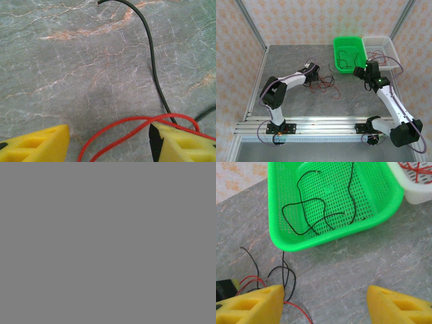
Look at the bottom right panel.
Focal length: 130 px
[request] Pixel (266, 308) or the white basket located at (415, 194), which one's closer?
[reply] Pixel (266, 308).
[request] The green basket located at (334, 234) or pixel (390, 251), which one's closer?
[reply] The green basket located at (334, 234).
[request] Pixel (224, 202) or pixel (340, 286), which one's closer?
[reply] Pixel (340, 286).
